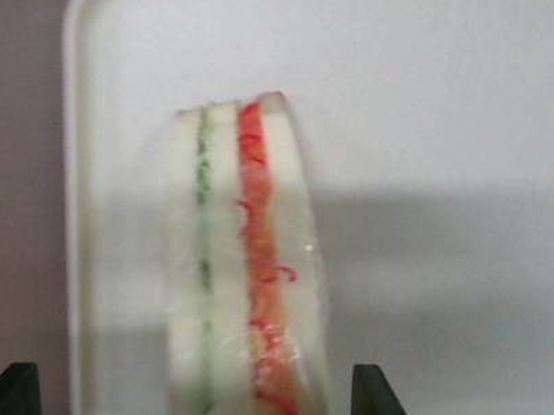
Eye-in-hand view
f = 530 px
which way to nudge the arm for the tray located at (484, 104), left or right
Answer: right
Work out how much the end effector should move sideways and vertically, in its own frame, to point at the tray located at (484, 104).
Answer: right 0.117 m and up 0.082 m
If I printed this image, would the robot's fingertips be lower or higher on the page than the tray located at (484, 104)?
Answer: lower
